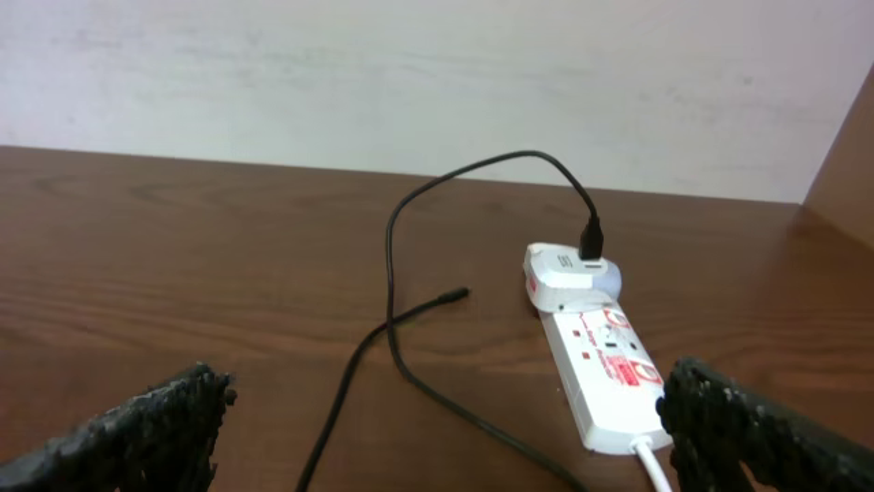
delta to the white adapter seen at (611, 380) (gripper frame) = Right 0.116 meters / down 0.130 meters / forward 0.154 meters.
